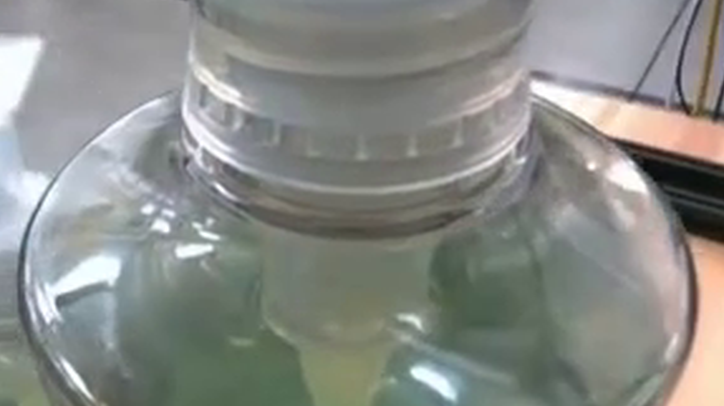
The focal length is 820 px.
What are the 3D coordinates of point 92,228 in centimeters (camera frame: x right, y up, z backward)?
(-2.6, -0.2, -7.6)

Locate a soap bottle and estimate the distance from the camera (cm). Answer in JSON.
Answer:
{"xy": [354, 354], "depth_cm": 7.0}

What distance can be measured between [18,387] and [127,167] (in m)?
0.091

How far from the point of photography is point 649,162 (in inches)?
23.79

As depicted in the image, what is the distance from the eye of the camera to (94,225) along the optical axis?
0.076 m

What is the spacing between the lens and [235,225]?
0.240 feet

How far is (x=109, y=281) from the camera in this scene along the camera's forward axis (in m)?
0.073

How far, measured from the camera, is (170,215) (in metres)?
0.075

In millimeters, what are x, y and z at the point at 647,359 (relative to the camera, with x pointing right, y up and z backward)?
(25, -14, -74)

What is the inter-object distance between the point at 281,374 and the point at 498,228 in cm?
2.4

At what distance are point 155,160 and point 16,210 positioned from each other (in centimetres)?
8.2

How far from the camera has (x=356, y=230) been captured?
0.071 metres

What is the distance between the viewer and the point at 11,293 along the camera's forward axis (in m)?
0.149

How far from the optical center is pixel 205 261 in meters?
0.073
